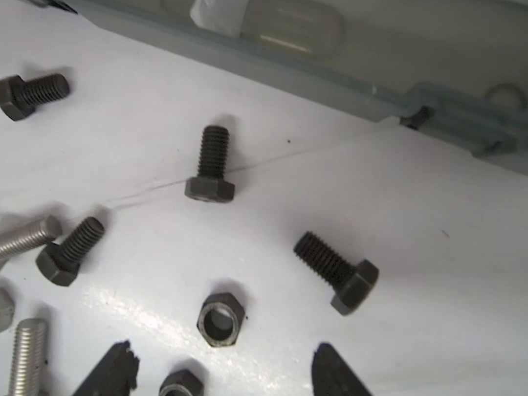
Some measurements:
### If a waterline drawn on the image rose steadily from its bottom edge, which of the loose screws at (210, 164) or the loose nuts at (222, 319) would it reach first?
The loose nuts.

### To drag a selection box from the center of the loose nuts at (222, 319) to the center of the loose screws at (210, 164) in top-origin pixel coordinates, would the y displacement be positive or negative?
Negative.

